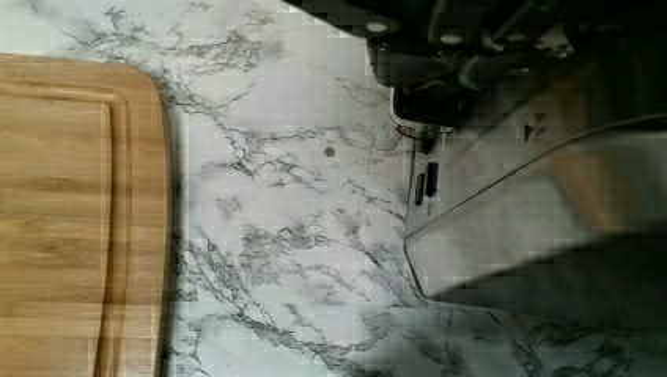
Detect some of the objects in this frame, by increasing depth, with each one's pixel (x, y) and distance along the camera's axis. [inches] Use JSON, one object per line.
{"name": "silver metal appliance", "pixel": [551, 200], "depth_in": 5.3}
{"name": "wooden cutting board", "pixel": [85, 217], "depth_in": 9.1}

